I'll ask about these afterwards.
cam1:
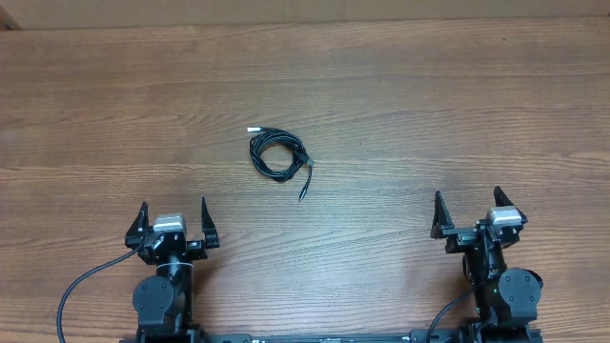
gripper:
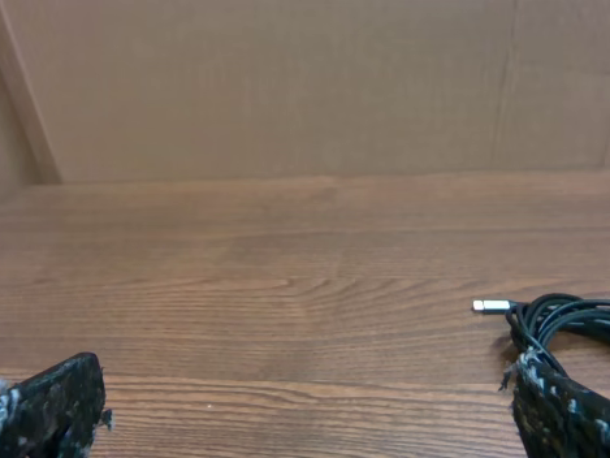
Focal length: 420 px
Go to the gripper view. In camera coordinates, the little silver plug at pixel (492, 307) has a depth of 13.5 inches.
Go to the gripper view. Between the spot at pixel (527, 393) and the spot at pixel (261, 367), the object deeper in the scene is the spot at pixel (261, 367).
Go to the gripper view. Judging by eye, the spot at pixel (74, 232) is 21.3 inches from the camera.
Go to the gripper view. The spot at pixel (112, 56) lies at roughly 22.9 inches from the camera.
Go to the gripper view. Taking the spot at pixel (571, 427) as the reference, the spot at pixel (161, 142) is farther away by 21.9 inches.
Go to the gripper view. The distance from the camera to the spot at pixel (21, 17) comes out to 22.6 inches.
